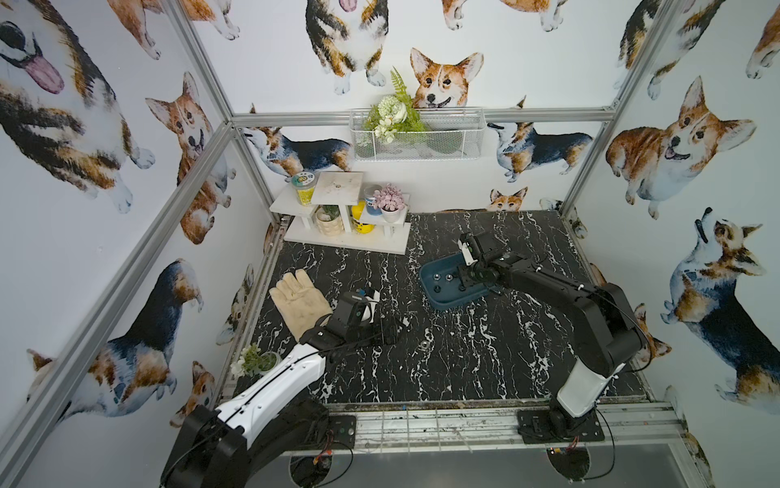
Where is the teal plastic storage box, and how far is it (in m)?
(442, 283), 1.030 m
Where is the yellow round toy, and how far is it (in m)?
(357, 210), 1.071 m
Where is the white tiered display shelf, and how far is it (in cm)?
(337, 217), 110.8 cm
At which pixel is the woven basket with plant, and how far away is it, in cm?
(330, 222), 110.5 cm
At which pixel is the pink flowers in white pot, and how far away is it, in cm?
(389, 199), 91.5 cm
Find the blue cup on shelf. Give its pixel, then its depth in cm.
(369, 190), 98.5 cm
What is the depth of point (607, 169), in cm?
102.1
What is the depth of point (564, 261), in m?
1.087
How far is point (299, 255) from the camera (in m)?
1.118
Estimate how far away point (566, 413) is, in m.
0.652
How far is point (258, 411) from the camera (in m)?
0.448
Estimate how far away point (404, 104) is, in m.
0.789
